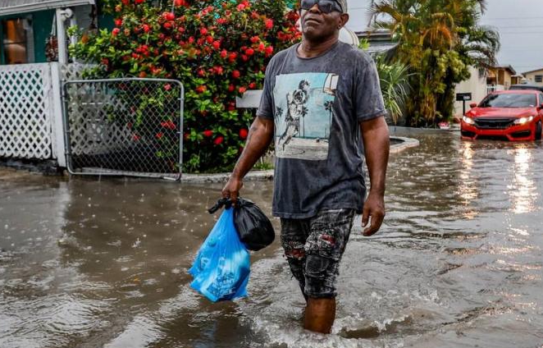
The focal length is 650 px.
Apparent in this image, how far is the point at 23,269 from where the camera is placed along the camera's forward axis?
494cm

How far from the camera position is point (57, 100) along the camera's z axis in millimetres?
9822

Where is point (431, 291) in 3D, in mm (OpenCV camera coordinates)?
(1076, 794, 4301)

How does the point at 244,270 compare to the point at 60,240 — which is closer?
the point at 244,270

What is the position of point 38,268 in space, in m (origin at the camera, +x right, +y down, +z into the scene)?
(-1.75, 0.71, 4.95)

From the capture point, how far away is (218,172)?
9.71m

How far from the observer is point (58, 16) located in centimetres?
1212

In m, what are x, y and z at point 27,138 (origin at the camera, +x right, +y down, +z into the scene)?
(-3.81, -0.55, 10.36)

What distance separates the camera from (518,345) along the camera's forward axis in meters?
3.34

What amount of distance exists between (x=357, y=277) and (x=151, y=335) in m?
1.72

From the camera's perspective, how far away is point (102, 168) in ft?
32.4

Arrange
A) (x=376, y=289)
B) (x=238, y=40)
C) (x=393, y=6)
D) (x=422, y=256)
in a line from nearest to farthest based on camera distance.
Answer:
(x=376, y=289) < (x=422, y=256) < (x=238, y=40) < (x=393, y=6)

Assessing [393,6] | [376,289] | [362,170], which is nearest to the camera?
[362,170]

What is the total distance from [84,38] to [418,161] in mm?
6610

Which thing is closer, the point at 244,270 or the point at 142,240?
the point at 244,270

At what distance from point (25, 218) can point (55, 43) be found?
8346mm

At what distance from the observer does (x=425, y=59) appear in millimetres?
23471

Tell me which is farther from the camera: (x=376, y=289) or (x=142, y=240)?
(x=142, y=240)

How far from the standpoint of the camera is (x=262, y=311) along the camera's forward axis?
4006mm

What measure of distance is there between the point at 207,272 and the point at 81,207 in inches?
166

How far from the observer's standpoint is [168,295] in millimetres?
4294

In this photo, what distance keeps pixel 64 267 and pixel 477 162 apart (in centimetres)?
939

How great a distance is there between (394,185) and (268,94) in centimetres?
606
